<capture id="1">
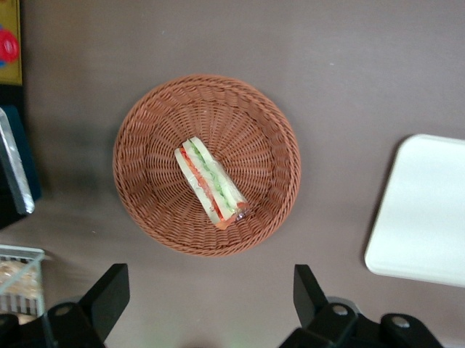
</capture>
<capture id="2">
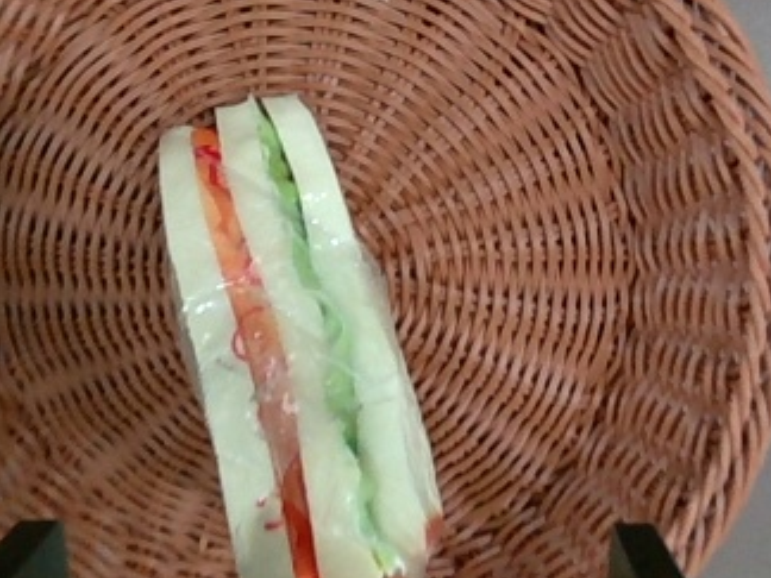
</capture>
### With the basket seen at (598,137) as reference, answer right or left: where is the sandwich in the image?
left

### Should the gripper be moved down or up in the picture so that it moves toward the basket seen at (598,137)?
up

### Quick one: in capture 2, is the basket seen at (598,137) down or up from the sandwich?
up

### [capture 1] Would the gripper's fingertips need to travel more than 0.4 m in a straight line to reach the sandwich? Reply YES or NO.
NO

